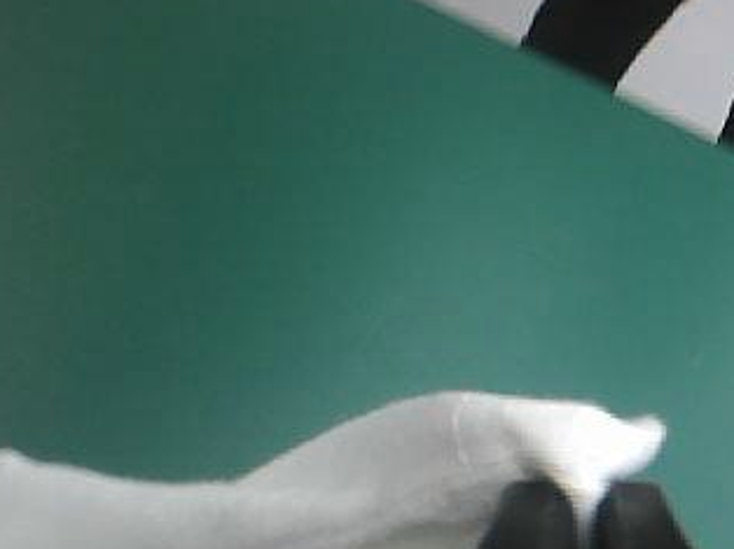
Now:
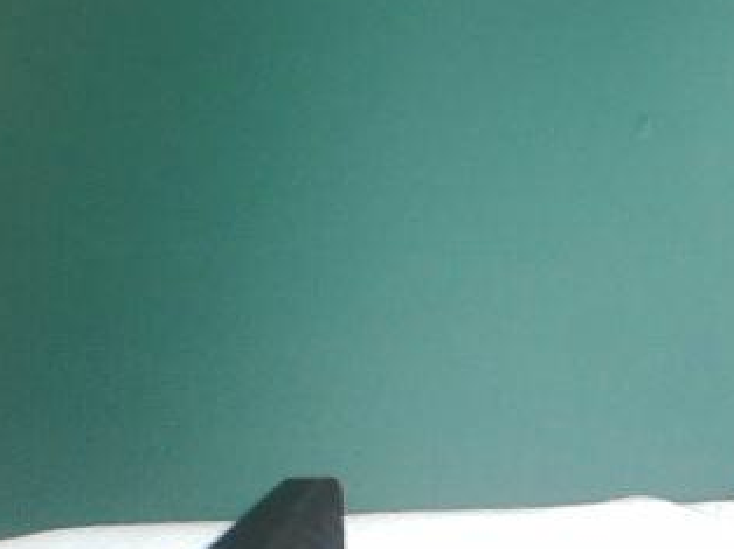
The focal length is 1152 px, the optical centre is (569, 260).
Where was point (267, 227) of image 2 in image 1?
[483, 376]
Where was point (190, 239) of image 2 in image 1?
[440, 375]
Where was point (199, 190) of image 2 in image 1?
[447, 349]
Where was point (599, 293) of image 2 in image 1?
[666, 443]
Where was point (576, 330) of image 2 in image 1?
[651, 462]
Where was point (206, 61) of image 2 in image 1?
[455, 279]
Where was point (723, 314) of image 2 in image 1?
out of view
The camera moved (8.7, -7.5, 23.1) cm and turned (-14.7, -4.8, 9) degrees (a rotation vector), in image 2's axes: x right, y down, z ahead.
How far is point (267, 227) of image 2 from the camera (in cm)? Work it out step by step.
In image 1: (483, 376)
Lens distortion: small
Without the rotation = (483, 376) rotated by (14.7, 4.8, -9) degrees = (575, 84)
Shift in x = 575 - 267 = 308 px
Pixels from centre = 575 - 569 = 6 px
Depth = (focal length * move right - pixels from centre * move ahead) / shift = (1152 * 8.7 - 6 * 23.1) / 308 = (10022.4 - 138.6) / 308 = 9883.8 / 308 = 32.1 cm
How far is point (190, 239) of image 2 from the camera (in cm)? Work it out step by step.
In image 1: (440, 375)
Lens distortion: small
Without the rotation = (440, 375) rotated by (14.7, 4.8, -9) degrees = (533, 90)
Shift in x = 533 - 190 = 343 px
Pixels from centre = 533 - 569 = -36 px
Depth = (focal length * move right - pixels from centre * move ahead) / shift = (1152 * 8.7 - (-36) * 23.1) / 343 = (10022.4 - (-831.6)) / 343 = 10854 / 343 = 31.6 cm
